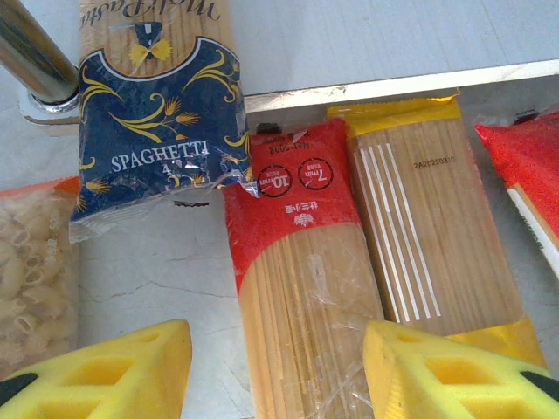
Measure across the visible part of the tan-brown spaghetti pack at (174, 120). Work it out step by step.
True size ≈ 7.2 cm
Edge pixels: (80, 120), (244, 120)
Size in the image = 244 - 80 = 164 px
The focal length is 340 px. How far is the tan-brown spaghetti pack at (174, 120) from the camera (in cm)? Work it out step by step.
Depth = focal length × true size / size in the image = 340 × 7.2 / 164 = 14.9 cm
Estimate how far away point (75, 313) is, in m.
0.193
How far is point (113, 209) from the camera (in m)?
0.144
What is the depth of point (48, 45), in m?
0.151
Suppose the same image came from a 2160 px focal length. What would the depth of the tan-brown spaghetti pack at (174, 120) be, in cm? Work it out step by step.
Depth = focal length × true size / size in the image = 2160 × 7.2 / 164 = 94.8 cm
